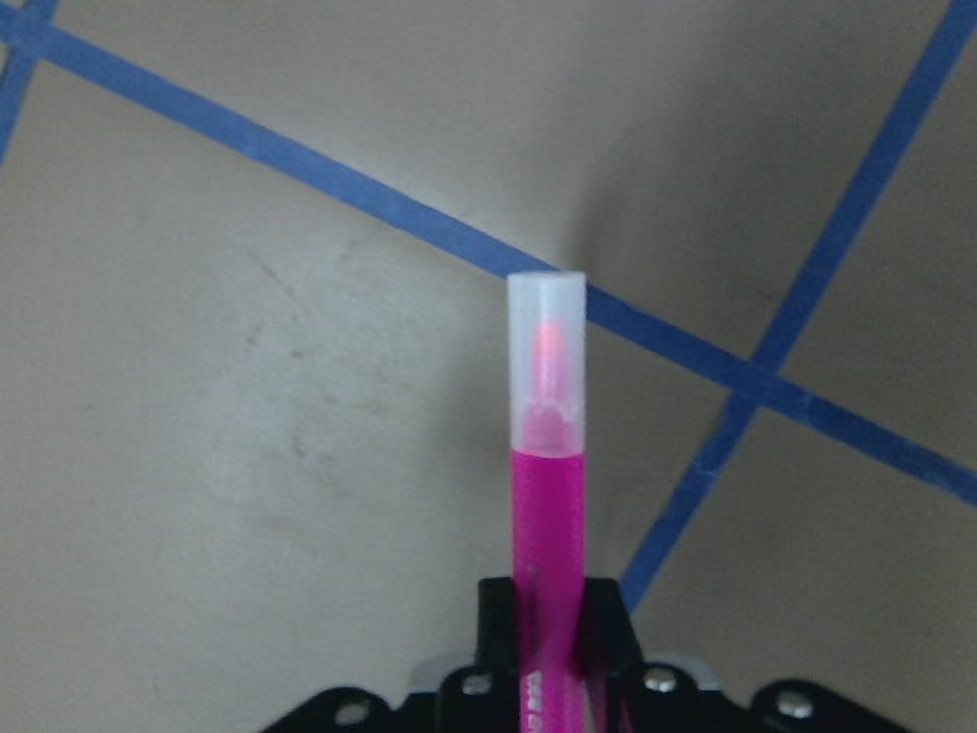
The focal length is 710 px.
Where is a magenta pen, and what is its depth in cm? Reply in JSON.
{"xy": [547, 301], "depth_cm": 15.2}
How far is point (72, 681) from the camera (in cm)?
25.7
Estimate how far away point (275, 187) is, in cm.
21.5
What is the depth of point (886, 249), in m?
0.22
